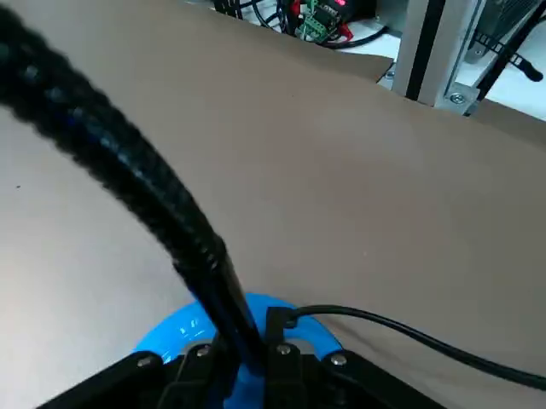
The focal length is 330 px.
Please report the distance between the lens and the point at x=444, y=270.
About 0.196 meters.
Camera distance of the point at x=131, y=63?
About 0.366 meters.
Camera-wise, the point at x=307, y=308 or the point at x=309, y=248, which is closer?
The point at x=307, y=308.
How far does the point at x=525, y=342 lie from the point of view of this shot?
About 0.171 meters.
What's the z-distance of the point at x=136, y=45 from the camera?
About 0.388 meters.
